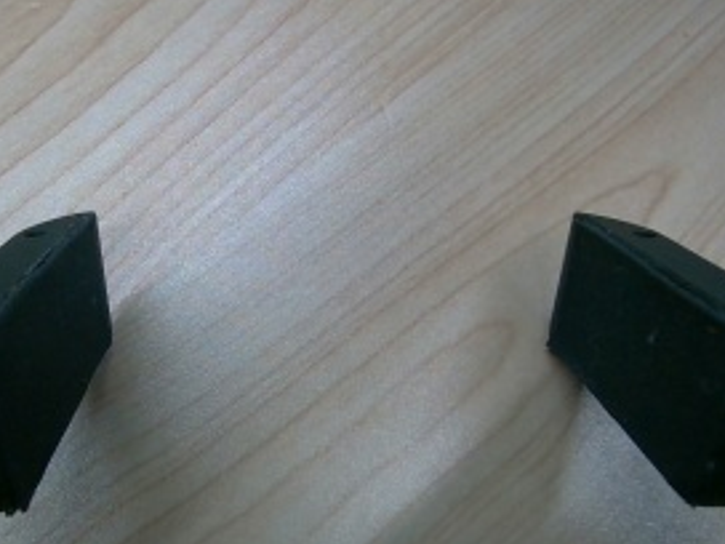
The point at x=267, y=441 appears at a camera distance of 0.096 m.
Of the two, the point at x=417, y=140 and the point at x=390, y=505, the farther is the point at x=417, y=140.
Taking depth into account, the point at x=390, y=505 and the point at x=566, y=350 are 0.040 m apart.
